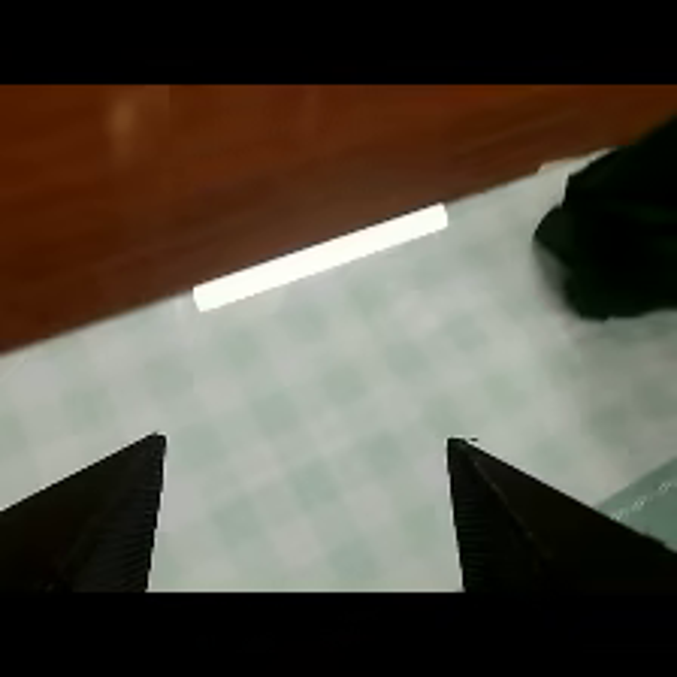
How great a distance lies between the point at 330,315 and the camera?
76.5cm

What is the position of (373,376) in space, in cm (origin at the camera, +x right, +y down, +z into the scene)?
(5.8, 2.6, 73.6)

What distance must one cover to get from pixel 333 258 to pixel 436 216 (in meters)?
0.150

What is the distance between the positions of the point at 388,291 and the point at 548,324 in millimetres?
183

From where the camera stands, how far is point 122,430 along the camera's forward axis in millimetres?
662

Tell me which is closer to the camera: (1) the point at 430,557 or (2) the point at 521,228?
(1) the point at 430,557

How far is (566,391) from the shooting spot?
0.766m

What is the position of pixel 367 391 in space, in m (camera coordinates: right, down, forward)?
(0.052, 0.041, 0.726)

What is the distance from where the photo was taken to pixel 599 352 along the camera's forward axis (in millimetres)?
800

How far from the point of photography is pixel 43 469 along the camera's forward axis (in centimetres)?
63.2

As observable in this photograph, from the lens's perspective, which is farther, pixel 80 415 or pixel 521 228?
pixel 521 228

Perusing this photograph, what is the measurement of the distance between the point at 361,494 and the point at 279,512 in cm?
7.8

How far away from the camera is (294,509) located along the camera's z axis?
0.651m

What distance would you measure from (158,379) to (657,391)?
0.528 metres

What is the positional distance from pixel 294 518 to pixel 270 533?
0.026 m

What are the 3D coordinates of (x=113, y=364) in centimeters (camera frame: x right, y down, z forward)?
(-19.3, 1.3, 69.4)

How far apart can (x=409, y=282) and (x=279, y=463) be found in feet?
0.867

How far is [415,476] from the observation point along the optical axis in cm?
68.8

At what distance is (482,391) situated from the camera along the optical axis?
74.8cm

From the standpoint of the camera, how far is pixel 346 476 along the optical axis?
0.675 m
